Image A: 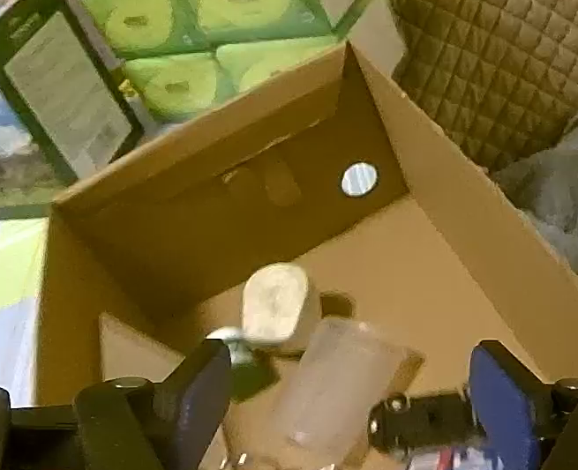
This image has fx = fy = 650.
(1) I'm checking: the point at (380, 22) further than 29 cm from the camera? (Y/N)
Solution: Y
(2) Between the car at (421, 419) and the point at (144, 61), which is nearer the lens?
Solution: car at (421, 419)
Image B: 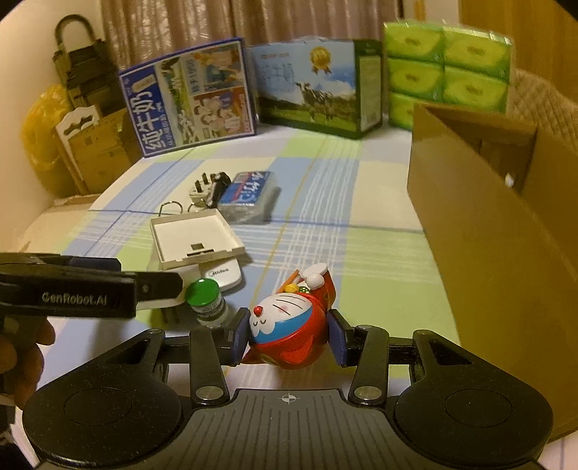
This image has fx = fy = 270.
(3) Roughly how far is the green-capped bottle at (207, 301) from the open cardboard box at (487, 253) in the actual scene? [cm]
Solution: 21.0
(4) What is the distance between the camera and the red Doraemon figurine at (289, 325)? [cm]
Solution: 11.6
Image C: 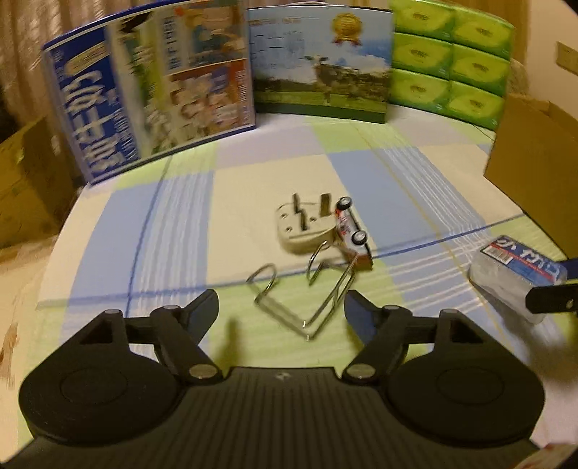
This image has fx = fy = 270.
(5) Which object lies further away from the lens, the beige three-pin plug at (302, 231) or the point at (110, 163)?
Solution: point at (110, 163)
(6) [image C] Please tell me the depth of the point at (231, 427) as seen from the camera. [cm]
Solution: 4.2
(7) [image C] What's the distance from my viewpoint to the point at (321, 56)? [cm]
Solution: 36.2
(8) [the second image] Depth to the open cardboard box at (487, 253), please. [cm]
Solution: 14.2
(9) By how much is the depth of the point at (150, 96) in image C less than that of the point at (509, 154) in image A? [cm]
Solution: 46.3
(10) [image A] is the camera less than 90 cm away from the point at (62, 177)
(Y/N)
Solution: Y
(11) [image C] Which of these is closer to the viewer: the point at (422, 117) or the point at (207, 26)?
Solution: point at (207, 26)
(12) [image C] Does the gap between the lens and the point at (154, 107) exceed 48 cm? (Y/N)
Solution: N
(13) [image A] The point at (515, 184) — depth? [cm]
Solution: 73.0
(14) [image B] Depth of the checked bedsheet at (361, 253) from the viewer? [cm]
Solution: 27.2
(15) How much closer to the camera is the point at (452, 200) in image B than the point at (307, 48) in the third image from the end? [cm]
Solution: 31.0
